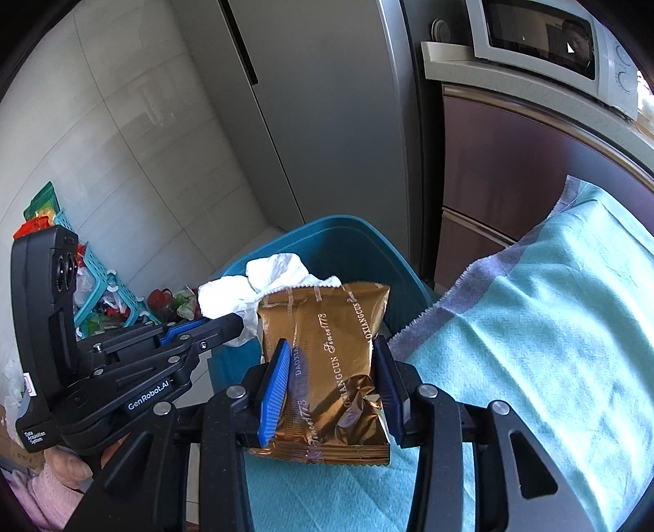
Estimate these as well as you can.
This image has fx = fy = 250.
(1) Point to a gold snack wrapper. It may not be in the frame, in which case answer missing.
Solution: (327, 348)
